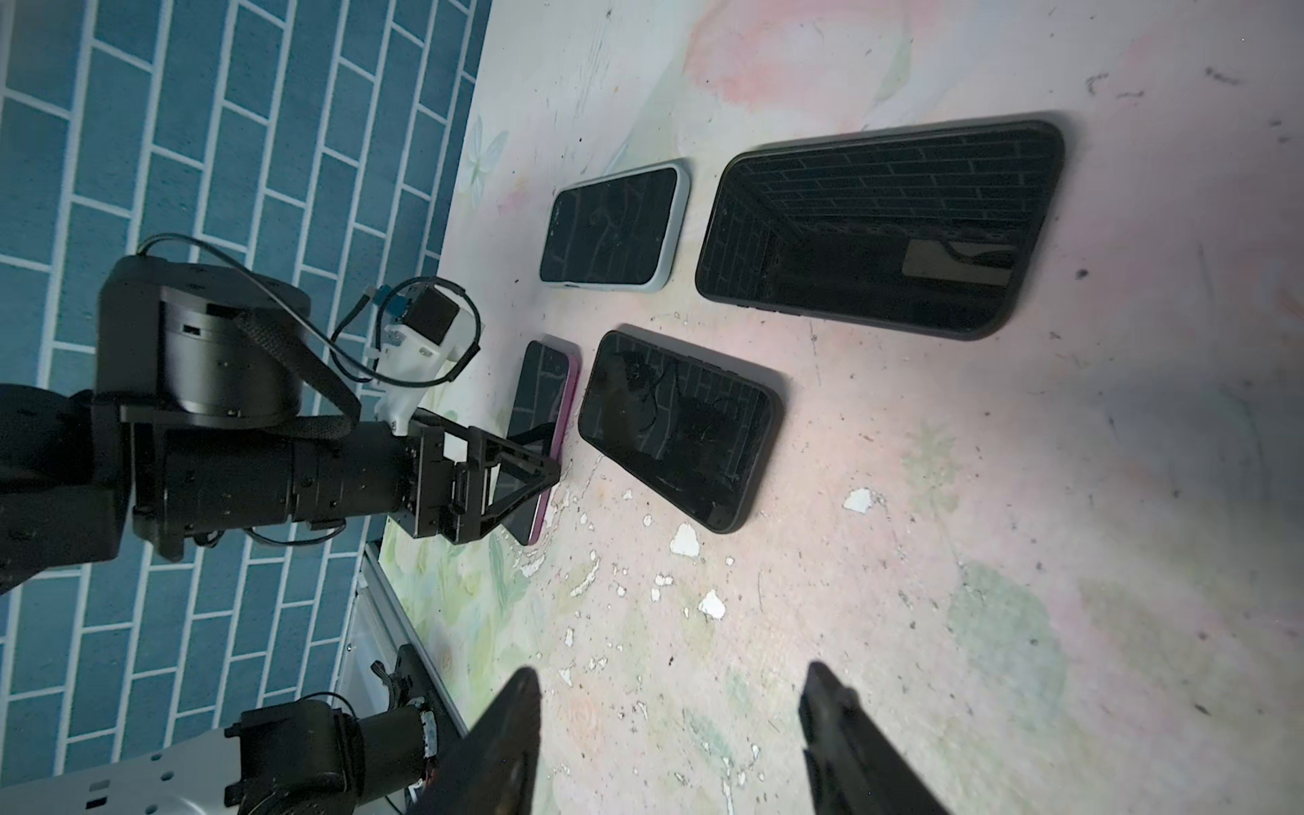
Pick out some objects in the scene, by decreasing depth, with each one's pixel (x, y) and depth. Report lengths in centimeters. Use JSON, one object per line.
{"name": "black smartphone", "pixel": [622, 231], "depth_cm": 31.1}
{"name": "black smartphone", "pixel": [699, 434], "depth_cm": 24.9}
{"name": "black smartphone", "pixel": [935, 231], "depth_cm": 18.0}

